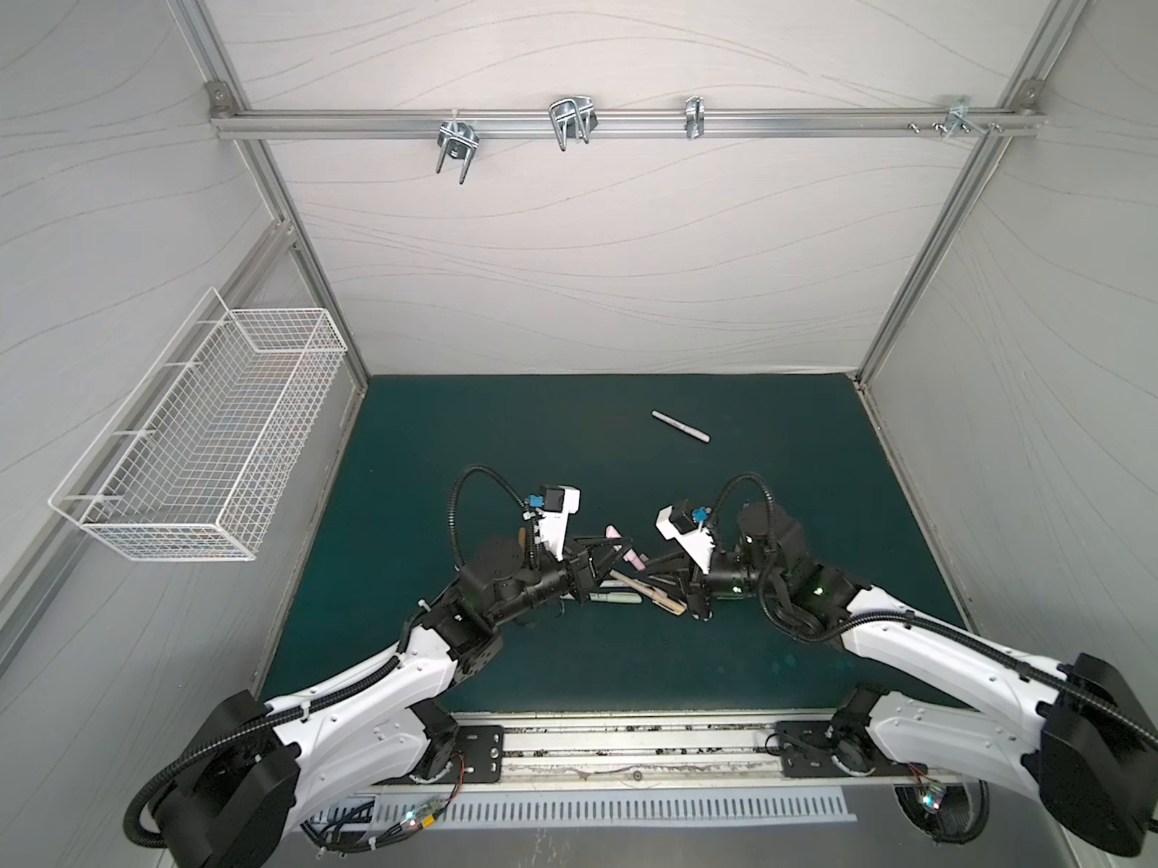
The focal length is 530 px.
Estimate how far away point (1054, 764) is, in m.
0.428
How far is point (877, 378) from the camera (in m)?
1.255
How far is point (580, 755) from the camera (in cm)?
76.3
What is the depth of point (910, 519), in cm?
101.9
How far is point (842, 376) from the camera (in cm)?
127.1
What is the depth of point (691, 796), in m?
0.723
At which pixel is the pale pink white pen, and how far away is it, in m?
(682, 425), 1.150 m
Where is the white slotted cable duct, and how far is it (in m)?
(677, 806), 0.719 m
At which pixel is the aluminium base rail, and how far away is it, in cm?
(562, 755), 76.3 cm
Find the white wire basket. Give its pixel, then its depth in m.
(205, 440), 0.713 m
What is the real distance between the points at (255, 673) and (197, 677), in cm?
13.7
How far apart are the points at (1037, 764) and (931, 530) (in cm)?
65.0
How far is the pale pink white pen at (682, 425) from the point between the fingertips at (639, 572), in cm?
46.8
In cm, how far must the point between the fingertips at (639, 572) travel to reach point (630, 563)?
2.6
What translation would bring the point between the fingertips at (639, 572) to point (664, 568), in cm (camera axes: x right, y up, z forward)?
3.0, 1.7, -4.2
